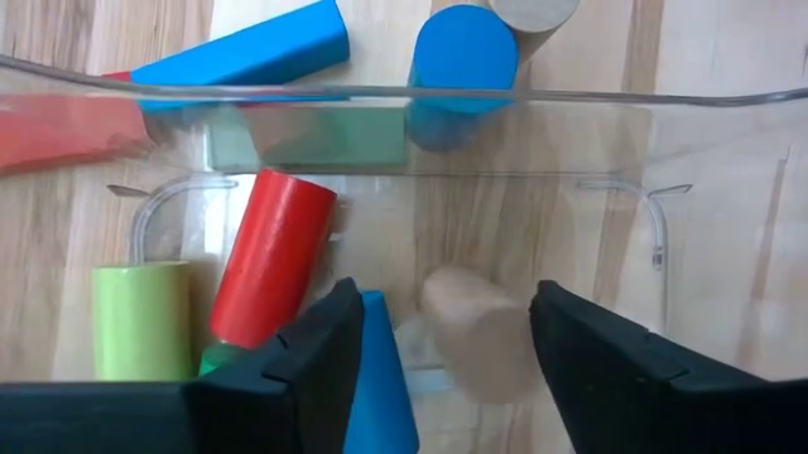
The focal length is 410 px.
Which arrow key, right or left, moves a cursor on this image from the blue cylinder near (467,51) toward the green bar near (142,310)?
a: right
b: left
b

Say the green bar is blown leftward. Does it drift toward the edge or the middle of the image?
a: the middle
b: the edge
b

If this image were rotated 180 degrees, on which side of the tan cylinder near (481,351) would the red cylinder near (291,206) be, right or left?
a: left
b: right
b

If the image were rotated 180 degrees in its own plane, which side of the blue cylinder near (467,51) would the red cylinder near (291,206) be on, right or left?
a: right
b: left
a

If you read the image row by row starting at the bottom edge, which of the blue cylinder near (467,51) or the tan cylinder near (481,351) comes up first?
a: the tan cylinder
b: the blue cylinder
a

